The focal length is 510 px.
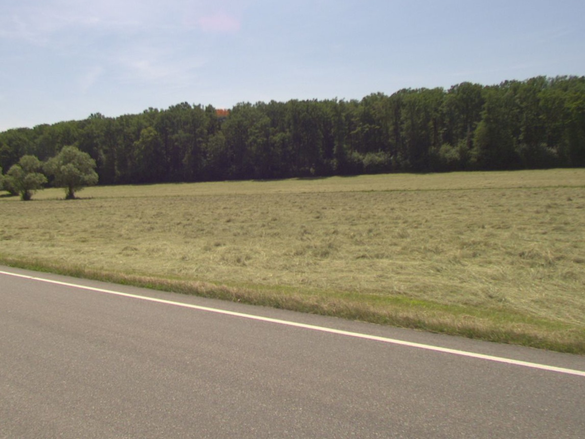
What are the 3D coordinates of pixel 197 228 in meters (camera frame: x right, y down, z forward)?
(-6.09, 0.57, 31.96)

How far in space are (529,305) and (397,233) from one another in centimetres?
1306

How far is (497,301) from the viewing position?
1062 centimetres

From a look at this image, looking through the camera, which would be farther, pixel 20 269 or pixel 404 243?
pixel 404 243

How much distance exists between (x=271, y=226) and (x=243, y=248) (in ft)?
32.6

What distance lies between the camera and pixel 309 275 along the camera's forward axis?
14.5 metres

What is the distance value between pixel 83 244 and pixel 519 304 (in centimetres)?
2223

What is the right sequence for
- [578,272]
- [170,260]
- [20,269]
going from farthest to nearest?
[170,260] > [578,272] > [20,269]

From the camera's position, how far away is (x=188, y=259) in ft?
59.0

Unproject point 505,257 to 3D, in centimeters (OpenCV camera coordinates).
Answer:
(577, 99, 1504)

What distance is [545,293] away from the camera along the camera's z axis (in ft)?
37.6

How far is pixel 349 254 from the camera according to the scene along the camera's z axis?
61.0ft

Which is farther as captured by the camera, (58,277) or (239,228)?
(239,228)

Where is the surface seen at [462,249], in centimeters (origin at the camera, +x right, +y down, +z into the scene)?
(592, 102, 1913)

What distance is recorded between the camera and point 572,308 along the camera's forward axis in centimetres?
1039

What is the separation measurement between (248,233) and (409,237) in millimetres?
8570

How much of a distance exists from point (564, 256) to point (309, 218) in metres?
22.5

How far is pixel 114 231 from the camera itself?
3437 centimetres

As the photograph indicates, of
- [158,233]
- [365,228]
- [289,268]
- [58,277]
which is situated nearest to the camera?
[58,277]

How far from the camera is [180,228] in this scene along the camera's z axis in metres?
33.3

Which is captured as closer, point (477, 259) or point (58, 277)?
point (58, 277)

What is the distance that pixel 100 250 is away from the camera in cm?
2335

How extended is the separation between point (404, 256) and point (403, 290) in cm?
571
